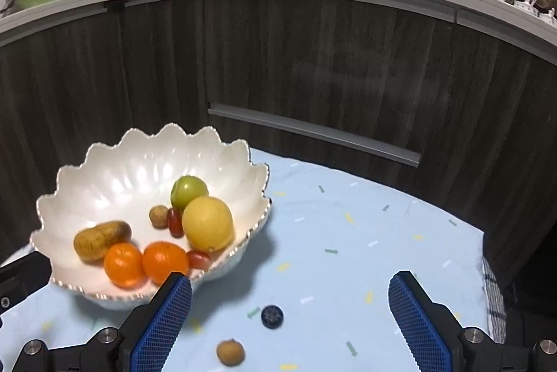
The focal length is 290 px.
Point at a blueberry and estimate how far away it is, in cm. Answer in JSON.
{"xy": [270, 314], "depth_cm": 25.2}
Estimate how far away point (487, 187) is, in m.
0.583
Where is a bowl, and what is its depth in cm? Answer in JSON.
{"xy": [131, 177], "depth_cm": 37.7}
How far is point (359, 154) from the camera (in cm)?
68.8
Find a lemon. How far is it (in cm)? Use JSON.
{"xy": [207, 218], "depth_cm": 28.3}
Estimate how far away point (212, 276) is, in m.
0.249
